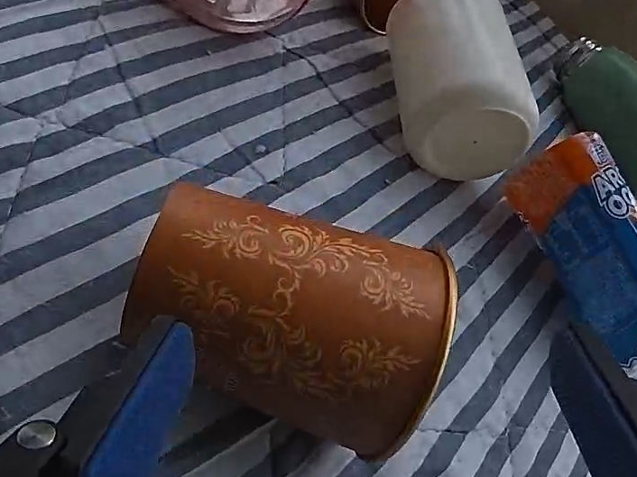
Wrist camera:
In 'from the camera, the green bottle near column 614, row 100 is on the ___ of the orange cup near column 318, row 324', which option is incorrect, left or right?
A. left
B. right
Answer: A. left
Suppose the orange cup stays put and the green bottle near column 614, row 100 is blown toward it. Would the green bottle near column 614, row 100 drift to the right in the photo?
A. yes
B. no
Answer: B. no
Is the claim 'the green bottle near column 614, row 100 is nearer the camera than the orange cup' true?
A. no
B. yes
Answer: A. no
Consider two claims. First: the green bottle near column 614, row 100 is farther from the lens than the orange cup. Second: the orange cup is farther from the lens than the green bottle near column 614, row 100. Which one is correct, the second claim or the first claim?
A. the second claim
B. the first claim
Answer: B. the first claim
